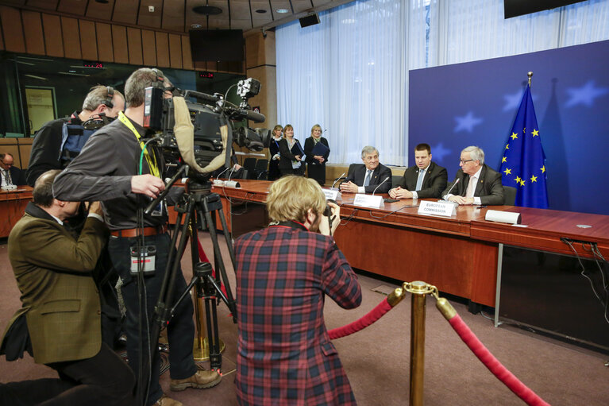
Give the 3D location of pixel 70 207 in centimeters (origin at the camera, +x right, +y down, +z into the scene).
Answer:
(-93, 2, 154)

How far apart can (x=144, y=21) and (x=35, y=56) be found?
1.75 meters

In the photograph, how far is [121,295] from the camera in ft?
5.59

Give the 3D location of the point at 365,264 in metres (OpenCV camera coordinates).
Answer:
(0.52, 0.52, 3.30)

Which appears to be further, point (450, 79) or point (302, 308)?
point (450, 79)

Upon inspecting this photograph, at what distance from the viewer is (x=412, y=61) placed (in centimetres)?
543

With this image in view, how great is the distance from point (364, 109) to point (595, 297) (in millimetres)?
4528

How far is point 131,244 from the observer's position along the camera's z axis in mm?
1524

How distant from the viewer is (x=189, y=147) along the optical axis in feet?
4.44

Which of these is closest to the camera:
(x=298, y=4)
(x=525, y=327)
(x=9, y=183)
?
(x=525, y=327)

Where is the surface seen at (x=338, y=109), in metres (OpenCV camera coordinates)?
(0.57, -1.57, 6.51)

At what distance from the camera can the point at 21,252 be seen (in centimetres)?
135

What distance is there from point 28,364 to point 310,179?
6.72ft

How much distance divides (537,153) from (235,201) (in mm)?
3263

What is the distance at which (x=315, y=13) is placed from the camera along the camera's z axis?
6254 mm

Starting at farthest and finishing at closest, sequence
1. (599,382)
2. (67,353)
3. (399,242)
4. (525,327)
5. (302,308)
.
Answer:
(399,242)
(525,327)
(599,382)
(67,353)
(302,308)

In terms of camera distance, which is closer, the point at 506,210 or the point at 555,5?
the point at 506,210

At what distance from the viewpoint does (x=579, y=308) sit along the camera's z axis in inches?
83.9

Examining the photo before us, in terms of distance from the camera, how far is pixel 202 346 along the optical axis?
2.16 m

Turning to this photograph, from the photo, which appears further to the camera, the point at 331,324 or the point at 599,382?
the point at 331,324

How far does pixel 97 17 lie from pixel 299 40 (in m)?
3.37

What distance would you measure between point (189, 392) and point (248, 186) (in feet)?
9.76

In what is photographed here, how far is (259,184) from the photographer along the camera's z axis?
479 centimetres
